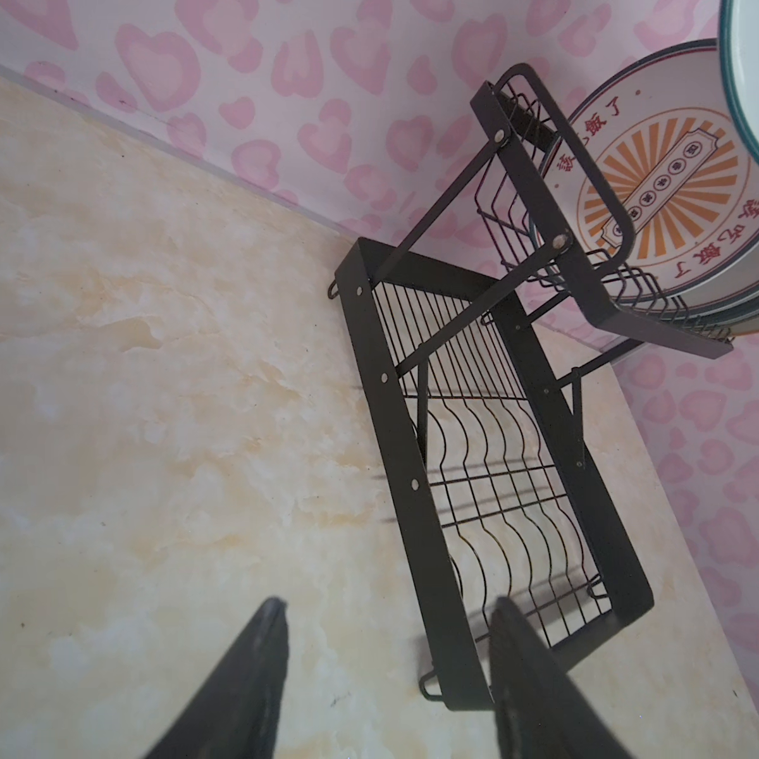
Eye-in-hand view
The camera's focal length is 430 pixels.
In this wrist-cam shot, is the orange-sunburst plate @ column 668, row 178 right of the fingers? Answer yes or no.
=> Yes
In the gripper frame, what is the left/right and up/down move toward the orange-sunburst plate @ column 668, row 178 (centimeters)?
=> 21.4 cm to the right and 7.2 cm up
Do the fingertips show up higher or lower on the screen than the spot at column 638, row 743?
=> Higher
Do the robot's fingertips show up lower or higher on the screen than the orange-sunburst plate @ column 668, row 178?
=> Lower
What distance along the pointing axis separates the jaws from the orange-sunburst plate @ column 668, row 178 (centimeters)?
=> 27.9 cm
